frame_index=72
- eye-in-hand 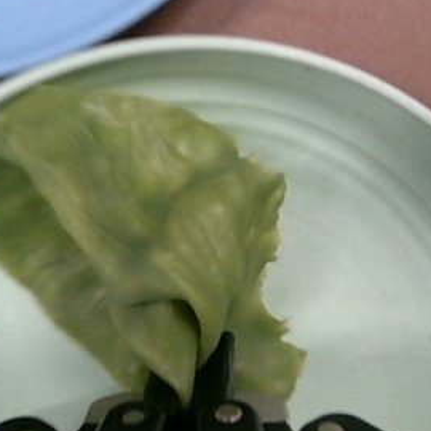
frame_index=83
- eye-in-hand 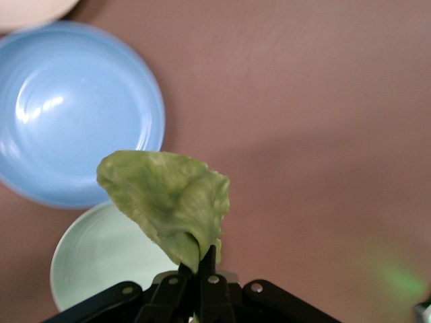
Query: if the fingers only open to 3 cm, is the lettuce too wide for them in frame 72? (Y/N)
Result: Y
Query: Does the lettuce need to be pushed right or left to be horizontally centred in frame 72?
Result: right
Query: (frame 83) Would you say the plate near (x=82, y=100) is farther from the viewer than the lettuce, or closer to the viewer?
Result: farther
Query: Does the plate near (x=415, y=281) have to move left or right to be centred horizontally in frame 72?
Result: left
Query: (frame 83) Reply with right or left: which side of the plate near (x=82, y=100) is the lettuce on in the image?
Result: right
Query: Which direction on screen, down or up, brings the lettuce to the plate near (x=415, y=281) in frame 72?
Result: down
